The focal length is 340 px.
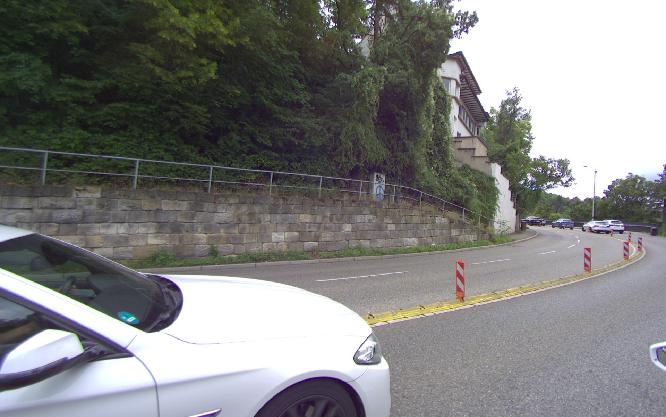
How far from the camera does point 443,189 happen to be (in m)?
19.8

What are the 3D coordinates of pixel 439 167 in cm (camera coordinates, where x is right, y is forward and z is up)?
(633, 2075, 252)

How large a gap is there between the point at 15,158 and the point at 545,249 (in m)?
20.3

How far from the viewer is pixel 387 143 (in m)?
16.6

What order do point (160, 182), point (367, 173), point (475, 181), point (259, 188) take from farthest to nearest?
1. point (475, 181)
2. point (367, 173)
3. point (259, 188)
4. point (160, 182)

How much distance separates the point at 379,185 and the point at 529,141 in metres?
39.1

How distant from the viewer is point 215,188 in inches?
471

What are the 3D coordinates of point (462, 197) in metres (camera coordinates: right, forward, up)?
(7.74, 20.86, 0.81)

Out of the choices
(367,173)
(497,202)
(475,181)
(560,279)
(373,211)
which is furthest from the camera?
(497,202)

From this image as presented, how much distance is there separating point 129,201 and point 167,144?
2.65 m

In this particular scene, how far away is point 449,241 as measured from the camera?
17.1 meters

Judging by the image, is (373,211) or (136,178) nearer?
(136,178)

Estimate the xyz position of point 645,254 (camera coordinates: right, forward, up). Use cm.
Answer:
(1289, 1423, -176)

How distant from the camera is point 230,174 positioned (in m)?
12.3

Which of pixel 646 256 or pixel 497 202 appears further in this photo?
pixel 497 202

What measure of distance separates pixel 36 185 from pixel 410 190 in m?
15.5

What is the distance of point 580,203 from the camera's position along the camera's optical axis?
2689 inches

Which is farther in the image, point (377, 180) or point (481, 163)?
point (481, 163)

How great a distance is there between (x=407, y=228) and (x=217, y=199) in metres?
8.42

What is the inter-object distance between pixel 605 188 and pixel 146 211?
231 feet

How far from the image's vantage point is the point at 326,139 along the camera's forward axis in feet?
48.4

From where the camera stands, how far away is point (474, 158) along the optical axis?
80.8 feet

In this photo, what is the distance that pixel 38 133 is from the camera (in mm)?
9527
